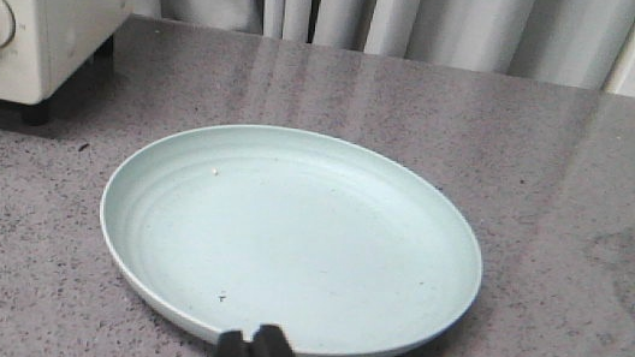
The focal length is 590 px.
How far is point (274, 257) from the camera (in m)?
0.32
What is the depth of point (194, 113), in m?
0.46
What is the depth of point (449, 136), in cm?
49.4
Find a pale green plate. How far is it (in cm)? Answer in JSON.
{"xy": [243, 227], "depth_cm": 33.9}
